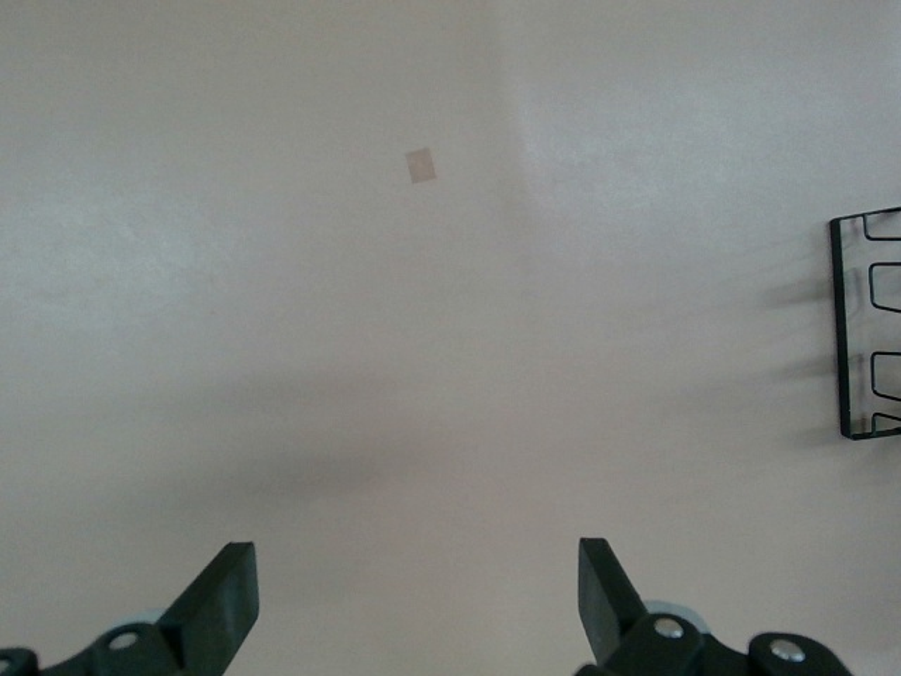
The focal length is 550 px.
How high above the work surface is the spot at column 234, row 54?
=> 0.0 centimetres
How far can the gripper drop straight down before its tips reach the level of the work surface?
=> 38.9 centimetres
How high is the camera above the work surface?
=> 54.3 centimetres
